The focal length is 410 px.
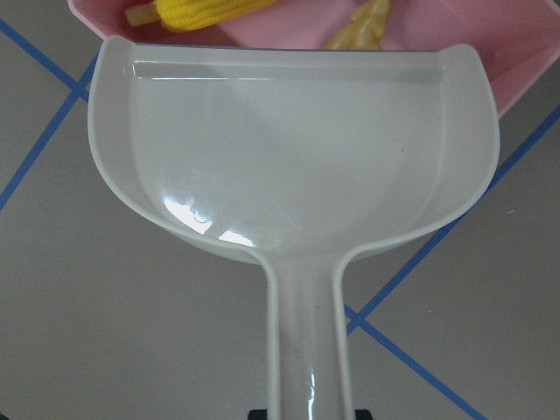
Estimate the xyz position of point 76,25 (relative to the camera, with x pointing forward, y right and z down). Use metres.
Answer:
(0.412, -0.207, -0.190)

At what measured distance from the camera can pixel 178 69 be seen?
0.810ft

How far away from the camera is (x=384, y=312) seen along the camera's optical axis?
17.84 inches

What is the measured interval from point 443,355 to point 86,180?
44.2cm

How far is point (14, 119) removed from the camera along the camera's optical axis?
43.5 cm

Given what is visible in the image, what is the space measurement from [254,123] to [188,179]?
0.051 meters

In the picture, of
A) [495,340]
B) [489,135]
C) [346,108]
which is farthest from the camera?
[495,340]

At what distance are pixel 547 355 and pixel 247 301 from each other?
1.119 feet

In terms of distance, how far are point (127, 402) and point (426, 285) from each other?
1.255 feet

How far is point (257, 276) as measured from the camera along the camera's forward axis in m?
0.454

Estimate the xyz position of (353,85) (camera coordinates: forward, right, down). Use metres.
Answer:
(0.252, 0.046, -0.079)

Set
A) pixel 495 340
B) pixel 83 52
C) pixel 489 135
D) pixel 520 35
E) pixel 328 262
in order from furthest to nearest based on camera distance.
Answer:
pixel 495 340, pixel 83 52, pixel 520 35, pixel 489 135, pixel 328 262

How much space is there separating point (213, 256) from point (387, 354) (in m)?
0.226

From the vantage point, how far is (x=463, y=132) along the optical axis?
0.769ft

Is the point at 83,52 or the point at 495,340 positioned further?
the point at 495,340

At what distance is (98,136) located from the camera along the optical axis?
0.673 ft

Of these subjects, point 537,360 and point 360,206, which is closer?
point 360,206

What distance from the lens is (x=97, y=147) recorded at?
200 mm

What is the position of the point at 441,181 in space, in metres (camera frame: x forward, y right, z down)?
(0.230, 0.091, -0.017)

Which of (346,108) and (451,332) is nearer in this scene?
(346,108)

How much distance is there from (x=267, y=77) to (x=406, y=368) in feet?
1.213

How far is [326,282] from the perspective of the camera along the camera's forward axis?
161 mm

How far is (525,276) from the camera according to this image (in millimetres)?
437
